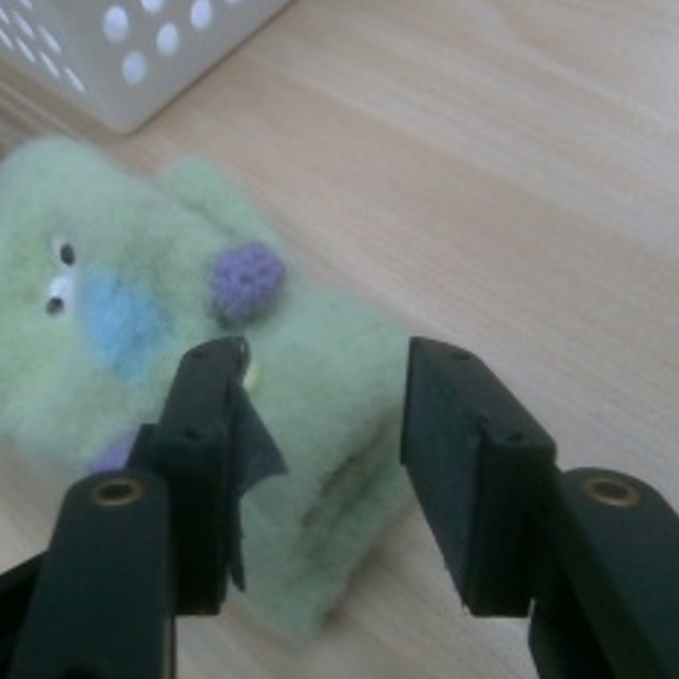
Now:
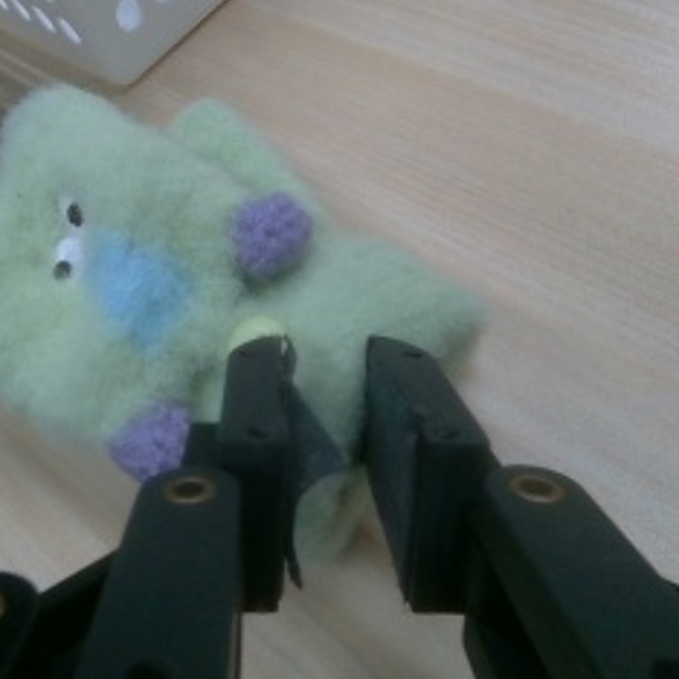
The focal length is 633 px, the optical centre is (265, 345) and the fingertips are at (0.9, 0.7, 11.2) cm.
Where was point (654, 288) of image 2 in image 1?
[627, 385]
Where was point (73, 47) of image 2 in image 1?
[78, 95]
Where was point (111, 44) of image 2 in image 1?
[112, 95]
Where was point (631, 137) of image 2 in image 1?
[614, 231]
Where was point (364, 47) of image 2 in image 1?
[362, 114]
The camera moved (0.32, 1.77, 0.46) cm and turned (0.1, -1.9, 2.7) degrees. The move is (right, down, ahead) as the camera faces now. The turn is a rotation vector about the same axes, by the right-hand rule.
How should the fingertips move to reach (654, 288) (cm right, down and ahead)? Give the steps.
In image 1: (627, 385)
Lens distortion: small
Without the rotation = (627, 385) rotated by (-0.1, 1.9, -2.7) degrees = (657, 369)
Parallax in y = 369 - 288 = 81 px
Pixels from centre = 369 - 345 = 24 px
Depth = (focal length · move down - pixels from centre · move ahead) / parallax = (633 · 1.77 - 24 · 0.46) / 81 = (1120.41 - 11.04) / 81 = 1109.37 / 81 = 13.7 cm
Right of the camera = (x - centre x) · depth / focal length = (654 - 265) · 13.7 / 633 = 8.4 cm
Down from the camera = (y - centre y) · depth / focal length = (288 - 345) · 13.7 / 633 = -1.2 cm
From the fingertips = (right, down, depth) - fingertips = (8.4, -1.2, 13.7) - (0.9, 0.7, 11.2) = (7.5, -1.9, 2.5) cm
Between the fingers? no
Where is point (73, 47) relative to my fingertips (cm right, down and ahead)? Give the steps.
In image 1: (78, 95)
Lens distortion: small
Without the rotation = (78, 95) rotated by (-0.1, 1.9, -2.7) degrees = (89, 107)
Parallax in y = 107 - 47 = 60 px
Pixels from centre = 107 - 345 = -238 px
Depth = (focal length · move down - pixels from centre · move ahead) / parallax = (633 · 1.77 - (-238) · 0.46) / 60 = (1120.41 - (-109.48)) / 60 = 1229.89 / 60 = 20.5 cm
Right of the camera = (x - centre x) · depth / focal length = (73 - 265) · 20.5 / 633 = -6.2 cm
Down from the camera = (y - centre y) · depth / focal length = (47 - 345) · 20.5 / 633 = -9.7 cm
From the fingertips = (right, down, depth) - fingertips = (-6.2, -9.7, 20.5) - (0.9, 0.7, 11.2) = (-7.1, -10.4, 9.3) cm
Between the fingers? no
